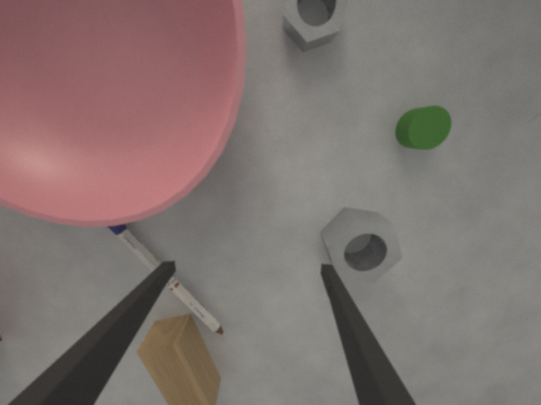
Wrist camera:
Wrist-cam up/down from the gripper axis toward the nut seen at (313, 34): up
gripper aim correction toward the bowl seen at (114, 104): left 7 centimeters / up 9 centimeters
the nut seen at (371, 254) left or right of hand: right
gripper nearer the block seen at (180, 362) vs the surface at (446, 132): the block seen at (180, 362)
